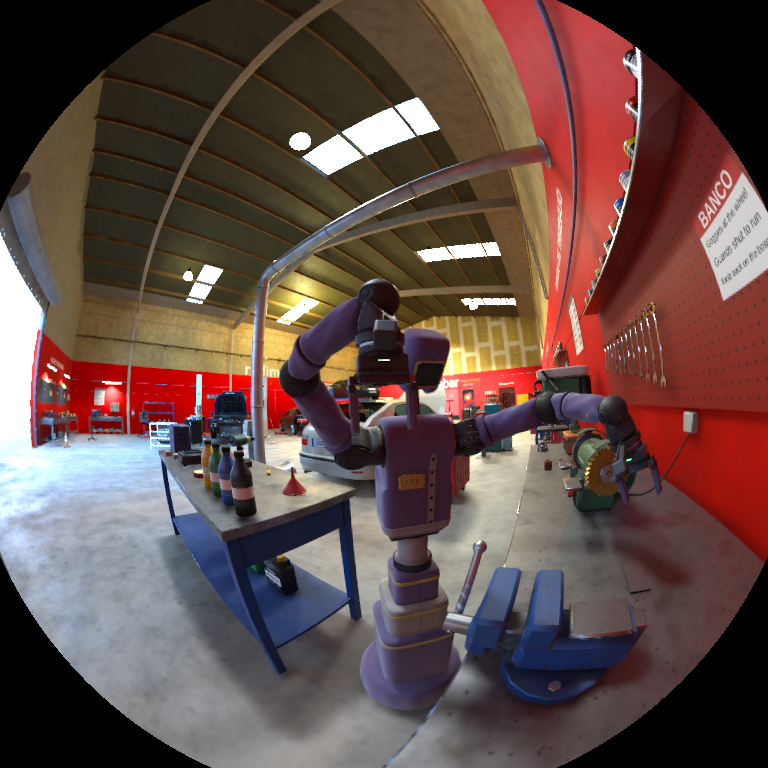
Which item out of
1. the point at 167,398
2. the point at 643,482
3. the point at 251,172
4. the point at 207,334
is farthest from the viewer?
the point at 207,334

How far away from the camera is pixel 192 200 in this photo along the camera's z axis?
5.300 metres

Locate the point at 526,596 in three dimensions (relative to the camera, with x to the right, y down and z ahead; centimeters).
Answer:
(27.3, 40.7, 30.9)

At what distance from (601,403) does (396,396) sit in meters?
21.526

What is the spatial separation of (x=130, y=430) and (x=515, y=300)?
74.304 ft

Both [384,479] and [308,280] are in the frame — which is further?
[308,280]

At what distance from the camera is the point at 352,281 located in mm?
13405

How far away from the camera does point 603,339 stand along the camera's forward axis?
141.8cm

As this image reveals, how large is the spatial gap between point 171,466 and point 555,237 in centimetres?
445.3

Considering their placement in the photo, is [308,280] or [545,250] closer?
[545,250]

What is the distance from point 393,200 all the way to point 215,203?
8573 mm

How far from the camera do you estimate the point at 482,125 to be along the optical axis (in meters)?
3.099

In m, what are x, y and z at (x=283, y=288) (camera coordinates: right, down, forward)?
(-5.366, -5.099, 12.173)

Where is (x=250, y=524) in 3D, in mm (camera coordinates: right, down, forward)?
(-450, 473, 682)

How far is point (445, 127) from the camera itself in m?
3.426

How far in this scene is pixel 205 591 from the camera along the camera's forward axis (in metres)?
1.003

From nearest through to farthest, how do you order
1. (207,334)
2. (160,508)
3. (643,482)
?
(643,482) < (160,508) < (207,334)

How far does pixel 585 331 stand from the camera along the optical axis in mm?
2019

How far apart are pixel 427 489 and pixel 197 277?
1362.8 centimetres

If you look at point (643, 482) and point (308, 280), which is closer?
point (643, 482)

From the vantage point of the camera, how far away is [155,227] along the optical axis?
17.931 ft

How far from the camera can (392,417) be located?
0.628 metres

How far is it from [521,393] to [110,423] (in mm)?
24887
